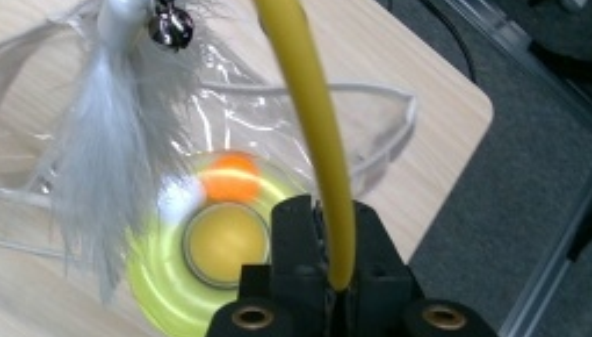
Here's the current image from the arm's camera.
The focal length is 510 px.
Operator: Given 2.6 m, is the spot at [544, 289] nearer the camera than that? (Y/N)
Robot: Y
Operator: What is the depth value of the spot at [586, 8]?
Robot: 1.5 m
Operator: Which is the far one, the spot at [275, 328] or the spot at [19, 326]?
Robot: The spot at [19, 326]
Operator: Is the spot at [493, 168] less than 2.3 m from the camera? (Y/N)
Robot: Y
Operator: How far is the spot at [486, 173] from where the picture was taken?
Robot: 1.3 m
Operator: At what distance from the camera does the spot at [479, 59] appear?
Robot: 1.4 m
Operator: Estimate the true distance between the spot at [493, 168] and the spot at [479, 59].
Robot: 0.3 m
